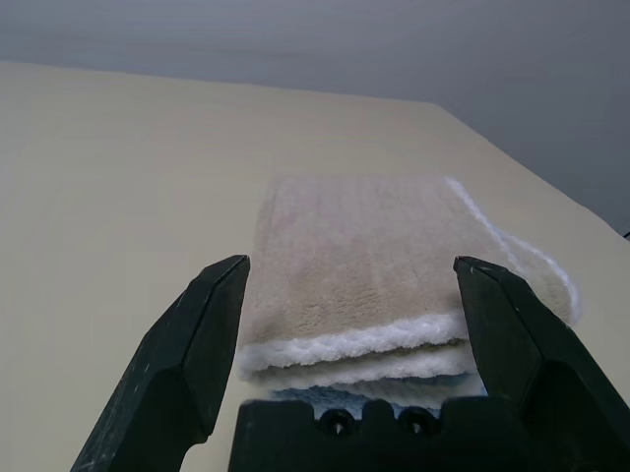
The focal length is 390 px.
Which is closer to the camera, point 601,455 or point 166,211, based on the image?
point 601,455

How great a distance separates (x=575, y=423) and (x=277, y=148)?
0.517 m

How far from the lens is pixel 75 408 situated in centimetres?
17.6

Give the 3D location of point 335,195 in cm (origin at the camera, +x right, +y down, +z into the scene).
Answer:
(1.6, -2.6, 24.7)

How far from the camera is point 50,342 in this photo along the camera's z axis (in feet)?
0.683

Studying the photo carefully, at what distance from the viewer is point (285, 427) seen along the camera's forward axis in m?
0.061

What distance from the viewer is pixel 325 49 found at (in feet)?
2.722

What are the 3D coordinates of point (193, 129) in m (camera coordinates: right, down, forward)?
(-0.179, -0.165, 0.598)

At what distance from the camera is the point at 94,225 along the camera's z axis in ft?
1.049

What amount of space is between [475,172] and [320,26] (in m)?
0.480

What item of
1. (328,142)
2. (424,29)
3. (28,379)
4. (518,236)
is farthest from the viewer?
(424,29)

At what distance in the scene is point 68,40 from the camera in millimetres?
756

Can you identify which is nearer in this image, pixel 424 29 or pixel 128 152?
pixel 128 152

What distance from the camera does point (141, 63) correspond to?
2.615ft

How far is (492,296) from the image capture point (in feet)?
0.327

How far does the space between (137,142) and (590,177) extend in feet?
4.066

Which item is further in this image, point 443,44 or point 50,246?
point 443,44

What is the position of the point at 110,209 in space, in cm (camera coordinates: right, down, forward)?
(-17.9, -2.3, 34.7)

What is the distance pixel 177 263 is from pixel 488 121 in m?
0.947

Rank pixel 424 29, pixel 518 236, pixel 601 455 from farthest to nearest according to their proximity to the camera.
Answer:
pixel 424 29
pixel 518 236
pixel 601 455

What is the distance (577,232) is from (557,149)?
809 mm

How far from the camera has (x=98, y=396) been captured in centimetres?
18.3

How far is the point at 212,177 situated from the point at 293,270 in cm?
28.7
